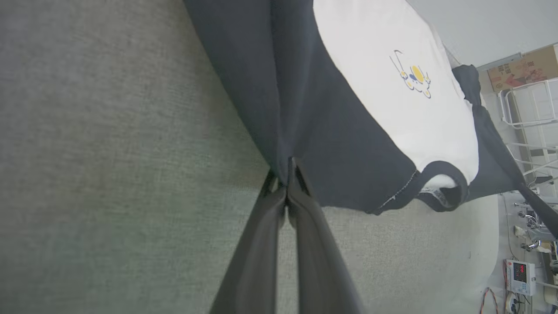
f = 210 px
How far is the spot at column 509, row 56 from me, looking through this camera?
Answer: Approx. 1.13 metres.
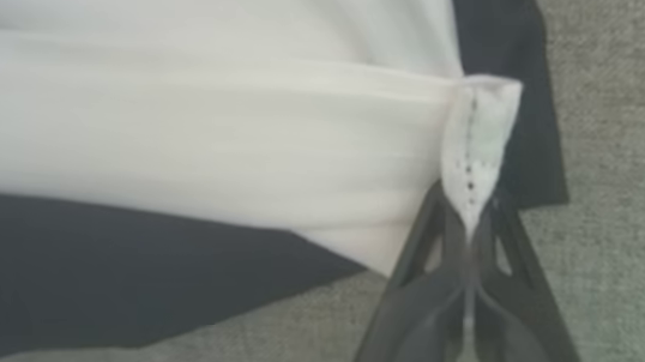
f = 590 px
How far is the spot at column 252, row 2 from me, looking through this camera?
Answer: Approx. 0.10 metres.
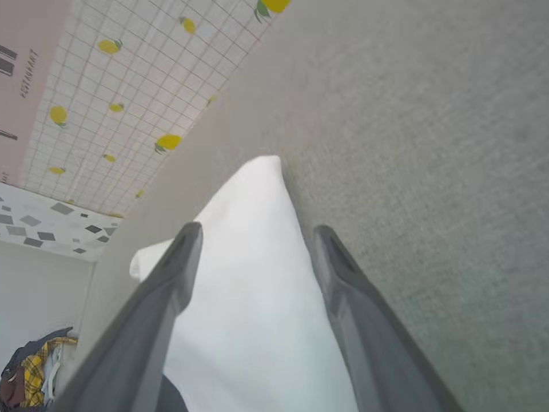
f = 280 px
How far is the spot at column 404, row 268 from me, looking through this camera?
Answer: Approx. 0.12 metres.
